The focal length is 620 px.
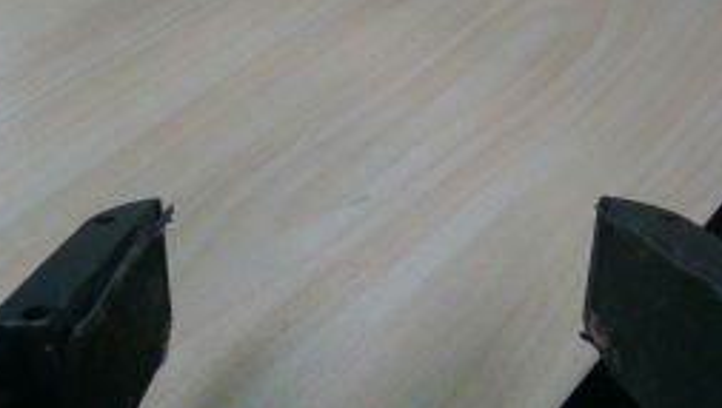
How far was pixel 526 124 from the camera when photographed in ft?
0.510

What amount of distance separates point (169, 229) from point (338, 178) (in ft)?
0.130

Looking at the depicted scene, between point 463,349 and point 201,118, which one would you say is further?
point 201,118

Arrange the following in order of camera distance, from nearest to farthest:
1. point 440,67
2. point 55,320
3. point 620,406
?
point 55,320 < point 620,406 < point 440,67

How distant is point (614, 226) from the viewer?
9.1 centimetres

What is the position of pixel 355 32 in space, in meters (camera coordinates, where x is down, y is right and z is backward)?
(-0.047, -0.002, -0.171)

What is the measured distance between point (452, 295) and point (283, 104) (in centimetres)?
6.4

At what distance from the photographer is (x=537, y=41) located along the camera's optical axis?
171mm

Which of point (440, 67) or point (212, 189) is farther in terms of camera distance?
point (440, 67)

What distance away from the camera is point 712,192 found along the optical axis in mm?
146

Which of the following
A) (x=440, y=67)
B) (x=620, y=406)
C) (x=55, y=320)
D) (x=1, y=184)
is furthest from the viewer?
(x=440, y=67)

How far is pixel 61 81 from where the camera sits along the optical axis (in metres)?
0.157

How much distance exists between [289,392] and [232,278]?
2.7 centimetres

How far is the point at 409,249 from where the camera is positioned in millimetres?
135

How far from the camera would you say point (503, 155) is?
0.150 meters

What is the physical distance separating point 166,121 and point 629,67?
0.122 m

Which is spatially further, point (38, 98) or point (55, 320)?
point (38, 98)

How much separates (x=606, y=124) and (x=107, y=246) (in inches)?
4.92

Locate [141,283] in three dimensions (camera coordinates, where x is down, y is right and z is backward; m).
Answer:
(0.011, -0.029, -0.082)

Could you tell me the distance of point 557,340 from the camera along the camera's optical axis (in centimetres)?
12.6

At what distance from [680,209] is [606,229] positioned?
0.203 feet

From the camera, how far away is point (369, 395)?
118 mm

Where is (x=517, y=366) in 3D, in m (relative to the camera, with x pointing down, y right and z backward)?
(0.032, 0.030, -0.122)
